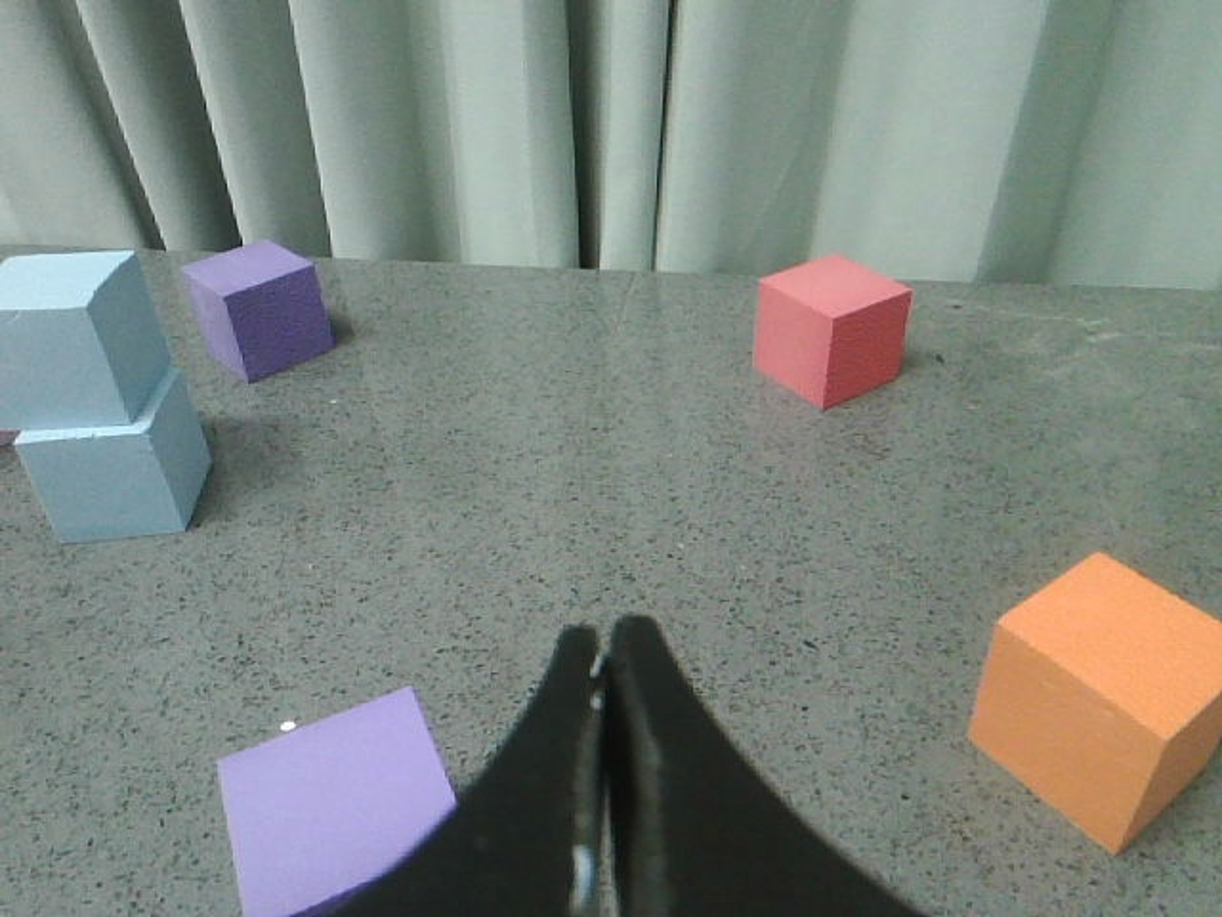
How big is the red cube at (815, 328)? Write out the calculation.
Actual size ≈ 8.2 cm
Opposite edges: (758, 320), (902, 342)
Size in the image = √((902 − 758)² + (342 − 320)²) = 146 px
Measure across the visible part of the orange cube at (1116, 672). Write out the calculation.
Actual size ≈ 8.3 cm
Opposite edges: (1029, 786), (1176, 596)
Size in the image = √((1176 − 1029)² + (786 − 596)²) = 240 px
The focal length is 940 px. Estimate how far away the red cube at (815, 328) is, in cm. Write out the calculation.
Depth = focal length × actual size ÷ size in the image = 940 × 8.2 ÷ 146 = 52.8 cm
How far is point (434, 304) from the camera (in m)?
0.662
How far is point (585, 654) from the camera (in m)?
0.102
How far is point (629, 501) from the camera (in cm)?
47.6
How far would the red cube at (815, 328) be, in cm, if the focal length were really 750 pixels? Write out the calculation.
Depth = focal length × actual size ÷ size in the image = 750 × 8.2 ÷ 146 = 42.1 cm
